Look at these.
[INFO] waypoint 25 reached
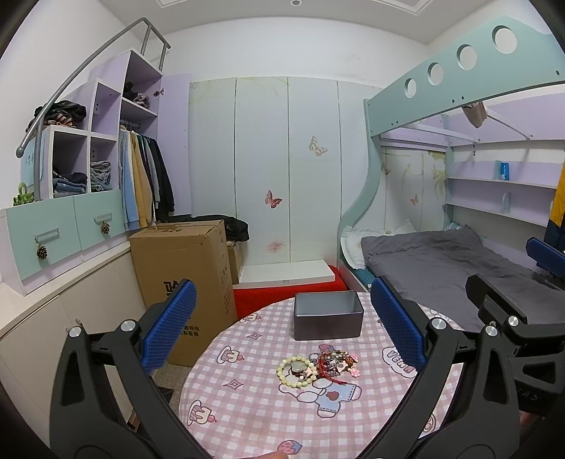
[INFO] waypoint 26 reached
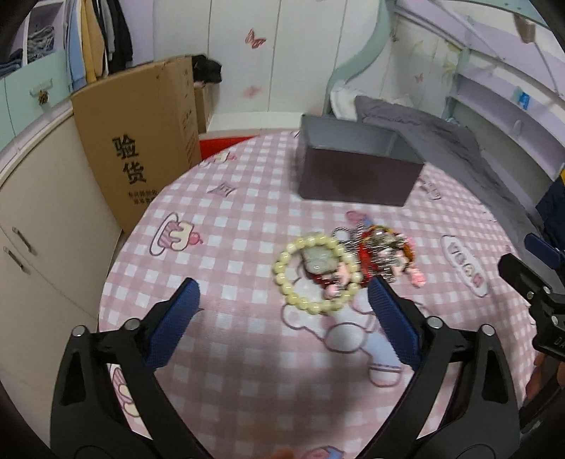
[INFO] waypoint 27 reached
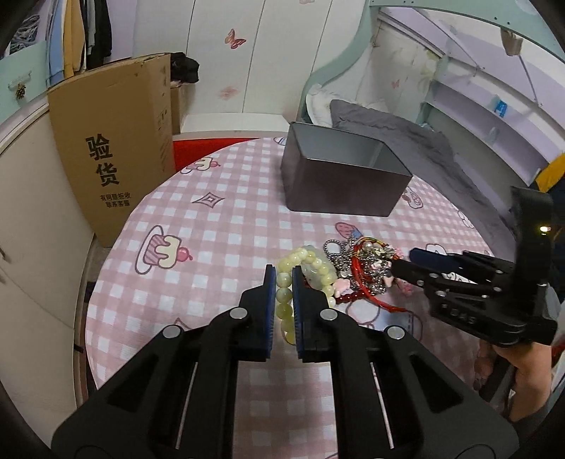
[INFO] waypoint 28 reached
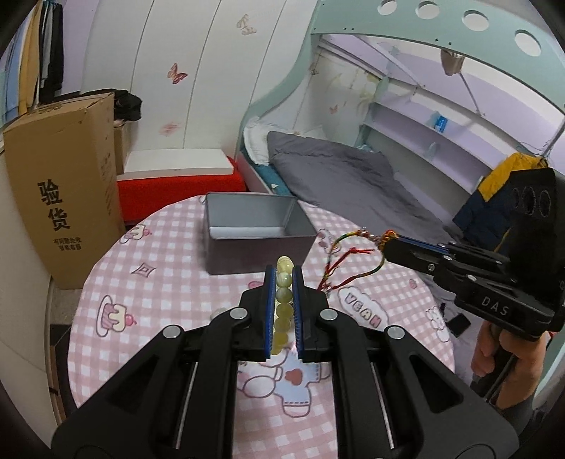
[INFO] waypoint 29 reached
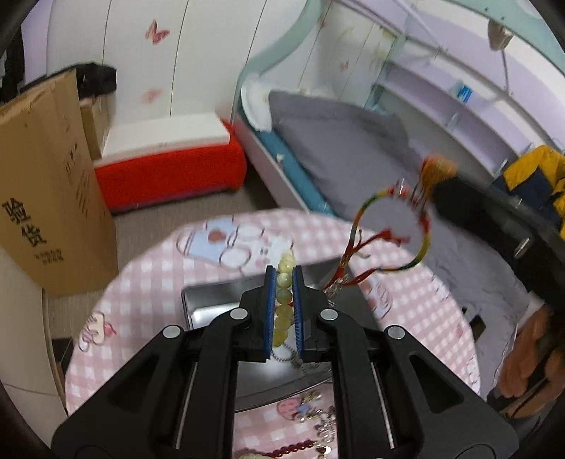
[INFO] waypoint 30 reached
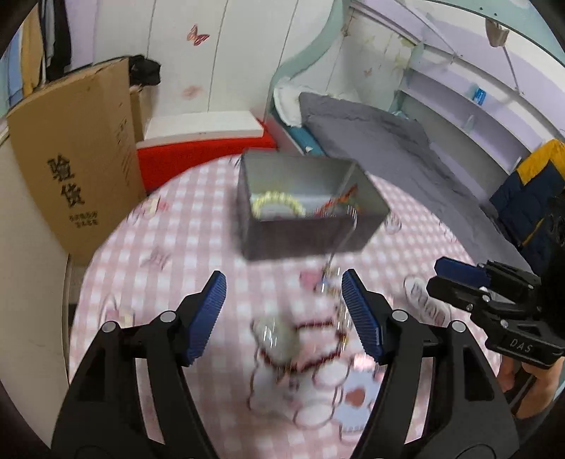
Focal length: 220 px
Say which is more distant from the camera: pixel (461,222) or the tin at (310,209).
pixel (461,222)
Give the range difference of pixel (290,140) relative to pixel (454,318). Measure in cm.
approx. 89.0 centimetres
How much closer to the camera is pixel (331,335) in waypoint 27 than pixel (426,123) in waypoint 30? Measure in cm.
133.0 centimetres
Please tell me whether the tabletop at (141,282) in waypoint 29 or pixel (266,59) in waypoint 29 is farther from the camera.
pixel (266,59) in waypoint 29
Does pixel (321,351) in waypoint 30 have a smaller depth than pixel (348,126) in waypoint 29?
yes
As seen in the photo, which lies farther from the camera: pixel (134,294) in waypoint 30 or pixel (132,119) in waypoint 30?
pixel (132,119) in waypoint 30
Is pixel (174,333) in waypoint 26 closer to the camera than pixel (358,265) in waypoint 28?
yes
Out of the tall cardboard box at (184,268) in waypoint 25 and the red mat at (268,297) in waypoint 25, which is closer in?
the tall cardboard box
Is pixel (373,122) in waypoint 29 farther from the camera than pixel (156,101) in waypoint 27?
yes
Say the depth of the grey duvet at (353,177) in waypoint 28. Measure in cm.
approx. 128.0 centimetres
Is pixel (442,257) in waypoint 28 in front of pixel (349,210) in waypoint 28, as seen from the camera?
yes
